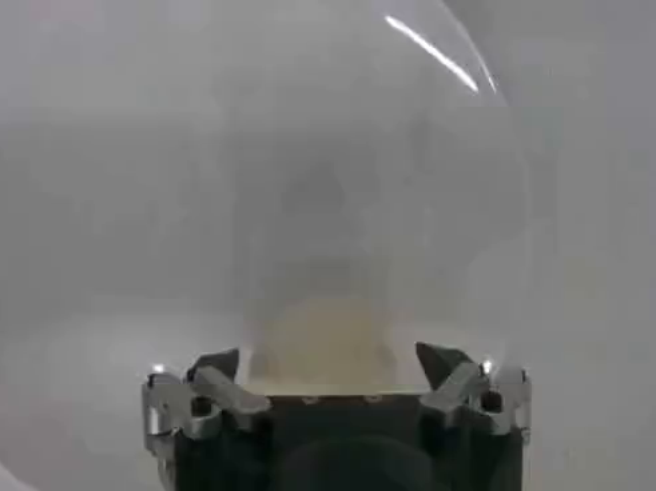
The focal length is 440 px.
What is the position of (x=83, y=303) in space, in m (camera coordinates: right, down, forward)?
(-0.120, 0.028, 0.207)

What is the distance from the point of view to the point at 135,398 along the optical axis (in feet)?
0.71

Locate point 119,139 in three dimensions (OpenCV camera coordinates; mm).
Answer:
(-103, -52, 210)

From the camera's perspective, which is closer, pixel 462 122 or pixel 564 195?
pixel 462 122

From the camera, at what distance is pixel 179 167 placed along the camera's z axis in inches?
8.62

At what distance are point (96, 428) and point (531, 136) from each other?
30.1 centimetres

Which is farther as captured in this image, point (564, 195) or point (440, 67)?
point (564, 195)

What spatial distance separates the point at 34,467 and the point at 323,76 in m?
0.25

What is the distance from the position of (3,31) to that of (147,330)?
0.494 feet

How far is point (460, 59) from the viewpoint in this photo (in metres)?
0.24

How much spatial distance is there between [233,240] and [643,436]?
1.045ft

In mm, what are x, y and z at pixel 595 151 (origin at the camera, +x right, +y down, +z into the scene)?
(177, -62, 295)

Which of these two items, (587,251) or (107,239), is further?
(587,251)

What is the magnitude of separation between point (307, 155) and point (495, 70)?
0.13 meters

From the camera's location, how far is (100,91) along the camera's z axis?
0.21m

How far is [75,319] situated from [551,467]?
0.31m

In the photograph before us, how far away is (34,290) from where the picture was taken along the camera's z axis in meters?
0.20

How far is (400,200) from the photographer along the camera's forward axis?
0.25 meters

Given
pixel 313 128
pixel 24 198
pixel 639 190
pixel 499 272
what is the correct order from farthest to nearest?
pixel 639 190
pixel 499 272
pixel 313 128
pixel 24 198

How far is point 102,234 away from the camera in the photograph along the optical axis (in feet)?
0.69

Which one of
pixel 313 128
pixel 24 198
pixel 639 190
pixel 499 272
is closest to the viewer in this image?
pixel 24 198

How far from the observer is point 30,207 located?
19.7 cm

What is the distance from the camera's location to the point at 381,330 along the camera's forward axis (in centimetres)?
25.1
